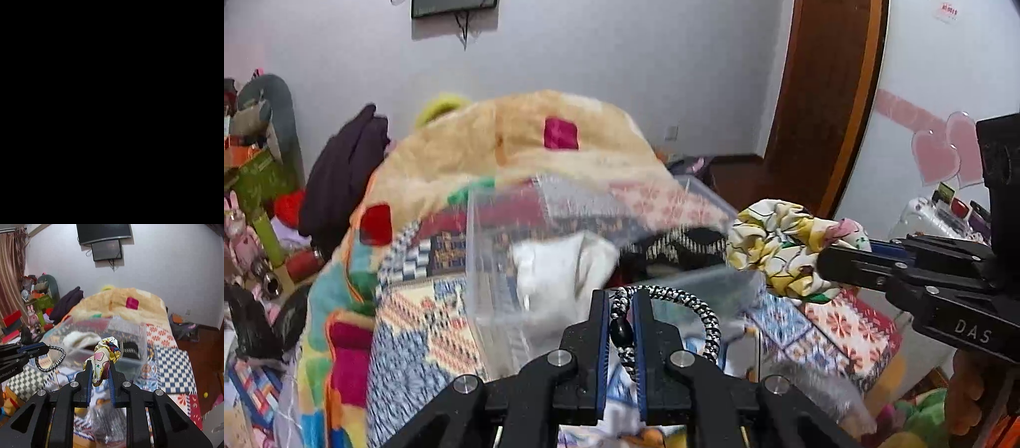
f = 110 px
How far from the camera would you say the grey shiny bag located at (110, 424) is?
Answer:
about 13.5 cm
Guess how far the white cloth located at (83, 338) is from the lens.
Answer:
about 28.6 cm
depth from camera for the point at (11, 315)
Answer:
about 76.4 cm
Quick one: depth of the point at (175, 362)?
Answer:
about 27.9 cm
What is the true 3D distance from the white cloth located at (83, 338) to the point at (98, 422)?
Answer:
about 21.5 cm
Tell me whether the point at (64, 251) is closer to the camera than the point at (75, 334). (yes/no)
Answer:
no
Let me check the distance from the grey shiny bag located at (110, 424) to the point at (62, 262).
Answer:
about 194.2 cm
